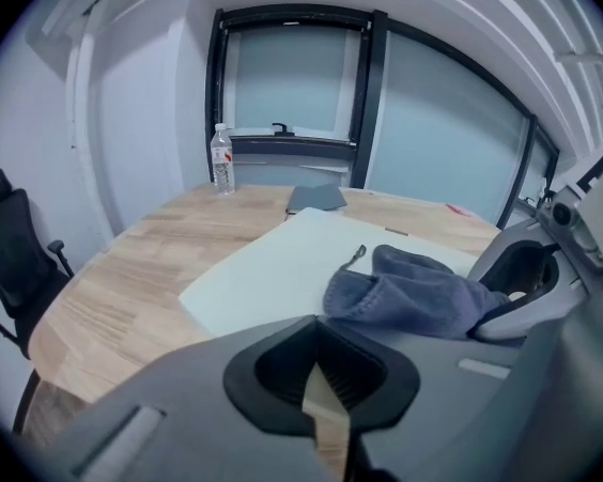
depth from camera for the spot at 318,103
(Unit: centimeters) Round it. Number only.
76
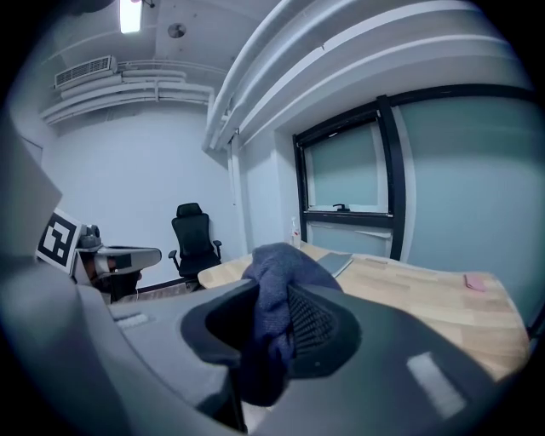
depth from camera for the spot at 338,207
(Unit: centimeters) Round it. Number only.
111
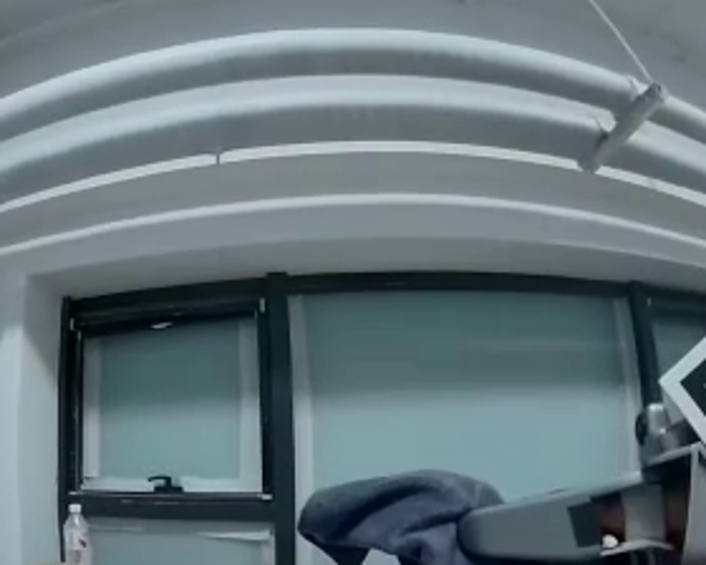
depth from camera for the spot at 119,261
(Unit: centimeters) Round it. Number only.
121
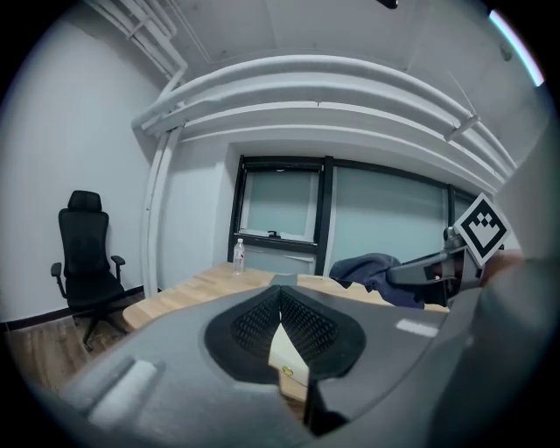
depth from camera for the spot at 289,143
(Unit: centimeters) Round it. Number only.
107
